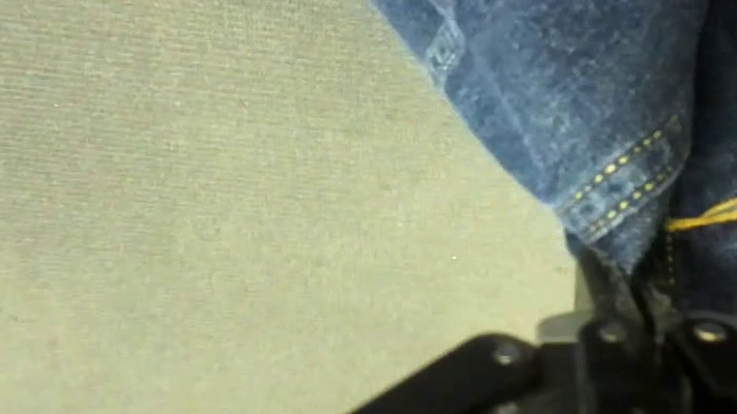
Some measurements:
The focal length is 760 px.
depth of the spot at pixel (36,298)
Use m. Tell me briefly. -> Maybe 1.57 m.
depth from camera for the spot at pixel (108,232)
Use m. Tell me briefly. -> Maybe 1.45 m.
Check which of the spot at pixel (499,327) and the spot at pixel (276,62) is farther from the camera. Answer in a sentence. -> The more distant is the spot at pixel (499,327).
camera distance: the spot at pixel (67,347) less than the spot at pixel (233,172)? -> no
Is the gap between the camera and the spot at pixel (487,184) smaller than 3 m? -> yes
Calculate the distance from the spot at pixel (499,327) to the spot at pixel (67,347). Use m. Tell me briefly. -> ~0.87 m
